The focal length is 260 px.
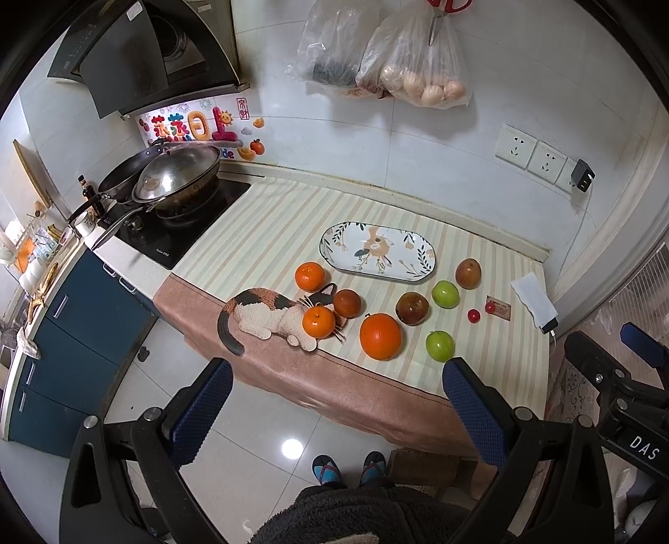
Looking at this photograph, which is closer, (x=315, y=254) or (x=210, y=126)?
(x=315, y=254)

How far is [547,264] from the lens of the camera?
1.961 ft

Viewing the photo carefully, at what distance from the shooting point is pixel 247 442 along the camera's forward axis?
1.01 metres

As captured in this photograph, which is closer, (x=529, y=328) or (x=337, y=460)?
(x=529, y=328)

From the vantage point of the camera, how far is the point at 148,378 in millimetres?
1145

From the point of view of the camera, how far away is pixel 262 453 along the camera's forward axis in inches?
38.55

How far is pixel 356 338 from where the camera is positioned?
498mm

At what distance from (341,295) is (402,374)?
0.19 meters

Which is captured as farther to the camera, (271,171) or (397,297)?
(271,171)

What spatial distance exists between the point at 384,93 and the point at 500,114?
0.26 meters

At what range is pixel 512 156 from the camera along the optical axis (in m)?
0.44

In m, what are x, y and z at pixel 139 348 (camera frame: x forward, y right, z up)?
(1.242, -1.255, -0.413)

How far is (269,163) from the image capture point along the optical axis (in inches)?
31.40

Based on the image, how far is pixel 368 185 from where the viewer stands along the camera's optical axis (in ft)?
2.35

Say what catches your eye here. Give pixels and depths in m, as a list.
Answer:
- empty oval floral plate (377, 256): 0.607 m
- wok (175, 176): 0.578 m
- plush cat (267, 314): 0.531 m

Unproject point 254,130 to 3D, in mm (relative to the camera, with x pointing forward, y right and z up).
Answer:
(699, -268, 498)

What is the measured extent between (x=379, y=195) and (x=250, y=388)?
1.06m

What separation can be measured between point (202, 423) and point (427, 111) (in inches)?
25.69
